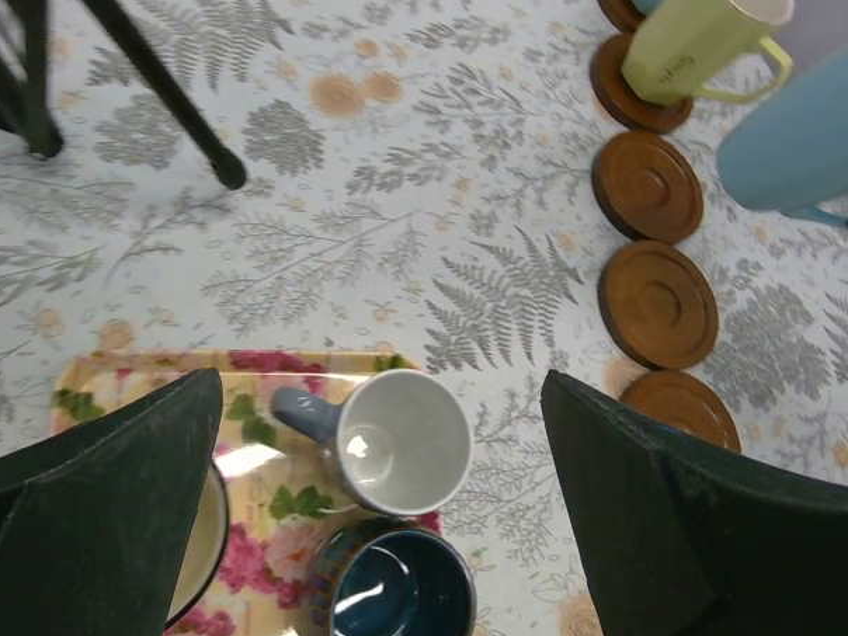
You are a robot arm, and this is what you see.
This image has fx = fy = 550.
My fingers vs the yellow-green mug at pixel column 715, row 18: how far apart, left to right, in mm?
247 mm right
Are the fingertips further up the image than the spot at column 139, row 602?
yes
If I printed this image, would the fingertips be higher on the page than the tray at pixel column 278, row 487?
yes
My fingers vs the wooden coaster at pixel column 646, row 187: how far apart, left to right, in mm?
225 mm right
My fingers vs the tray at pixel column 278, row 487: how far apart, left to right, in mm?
62 mm left
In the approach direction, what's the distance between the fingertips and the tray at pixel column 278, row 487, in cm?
roughly 4.6 cm
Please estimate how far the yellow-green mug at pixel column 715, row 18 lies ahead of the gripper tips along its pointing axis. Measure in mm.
roughly 357 mm
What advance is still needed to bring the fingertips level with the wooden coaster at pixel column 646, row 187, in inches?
roughly 12.3 in
